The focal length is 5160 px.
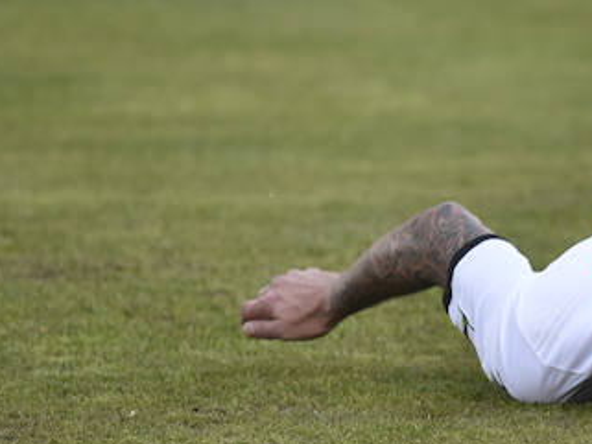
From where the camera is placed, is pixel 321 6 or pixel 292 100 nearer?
pixel 292 100

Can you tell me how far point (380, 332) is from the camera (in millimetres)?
14702

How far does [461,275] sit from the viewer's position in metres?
13.1

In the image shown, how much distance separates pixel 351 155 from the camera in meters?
19.7

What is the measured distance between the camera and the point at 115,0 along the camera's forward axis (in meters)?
26.7

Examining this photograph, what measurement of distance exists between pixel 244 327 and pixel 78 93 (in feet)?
26.7

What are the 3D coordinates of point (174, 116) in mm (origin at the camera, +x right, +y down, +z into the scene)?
(-499, -432, 21201)

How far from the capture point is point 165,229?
1723 cm

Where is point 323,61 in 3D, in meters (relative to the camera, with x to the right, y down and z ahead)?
(0.13, -0.73, 23.51)

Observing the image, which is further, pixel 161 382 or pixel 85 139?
pixel 85 139

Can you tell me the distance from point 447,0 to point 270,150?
22.8ft

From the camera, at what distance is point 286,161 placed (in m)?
19.5

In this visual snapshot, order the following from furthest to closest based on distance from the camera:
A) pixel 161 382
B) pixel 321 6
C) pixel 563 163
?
pixel 321 6
pixel 563 163
pixel 161 382

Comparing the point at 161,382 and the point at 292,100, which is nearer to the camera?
the point at 161,382

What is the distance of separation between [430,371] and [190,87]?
8.75 metres

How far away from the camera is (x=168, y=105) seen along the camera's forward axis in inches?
853

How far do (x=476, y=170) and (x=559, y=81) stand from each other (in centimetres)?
362

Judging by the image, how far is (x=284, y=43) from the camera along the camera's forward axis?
24393 millimetres

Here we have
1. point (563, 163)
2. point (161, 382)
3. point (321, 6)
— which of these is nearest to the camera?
point (161, 382)

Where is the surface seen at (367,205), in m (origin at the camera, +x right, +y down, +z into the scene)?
(0.25, -0.06, 17.95)

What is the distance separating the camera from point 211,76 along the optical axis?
22.9 metres

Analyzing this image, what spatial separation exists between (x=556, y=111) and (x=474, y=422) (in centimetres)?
892

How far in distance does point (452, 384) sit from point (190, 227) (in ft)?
12.8
